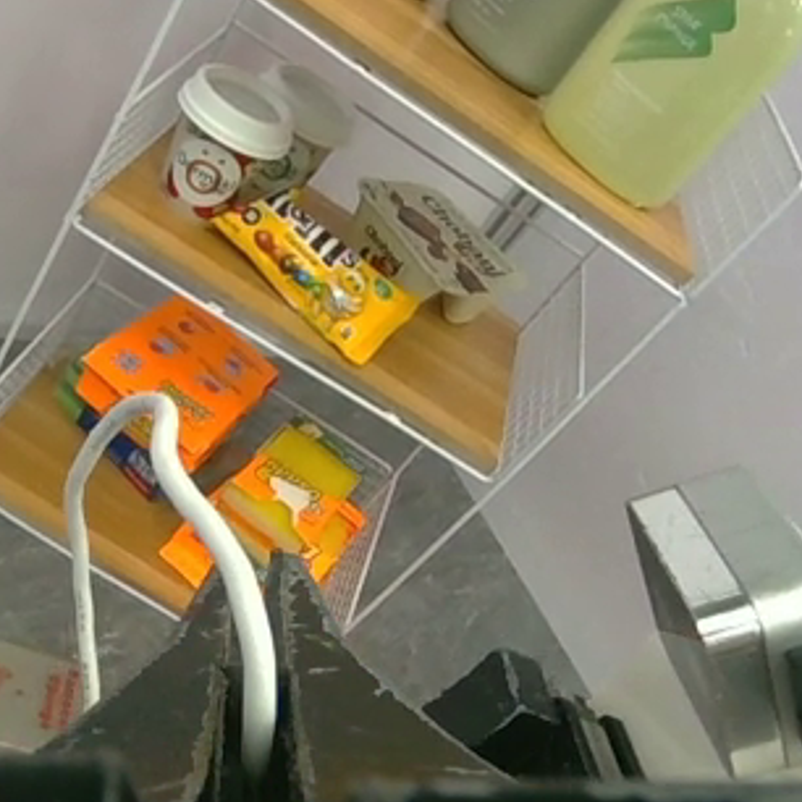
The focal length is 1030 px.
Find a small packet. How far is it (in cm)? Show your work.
Pixel: (318, 271)
Edges: (247, 207), (389, 335)
Apparent size = sqrt((389 - 247)**2 + (335 - 207)**2) = 191 px
Actual size ~ 11.5 cm
Distance from the camera = focal length * actual size / apparent size = 1030 * 11.5 / 191 = 62.0 cm
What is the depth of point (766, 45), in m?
0.482
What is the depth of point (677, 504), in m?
0.189
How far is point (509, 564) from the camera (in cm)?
99.9
